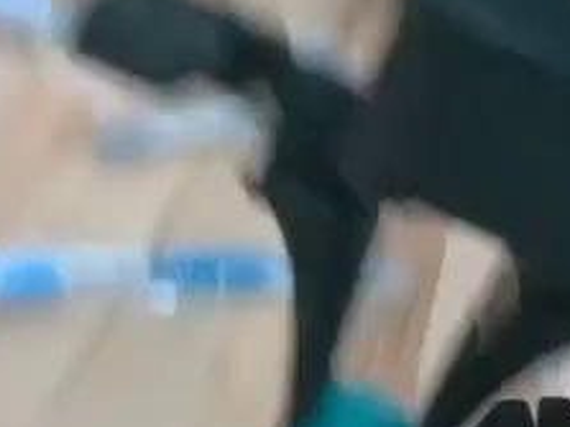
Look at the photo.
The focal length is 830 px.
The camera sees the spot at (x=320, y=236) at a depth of 181 millimetres.
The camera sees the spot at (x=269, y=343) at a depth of 346 millimetres.
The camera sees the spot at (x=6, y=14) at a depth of 379 millimetres.
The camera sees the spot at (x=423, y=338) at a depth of 391 millimetres.
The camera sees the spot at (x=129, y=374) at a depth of 308 millimetres.
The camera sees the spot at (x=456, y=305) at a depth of 416 millimetres.
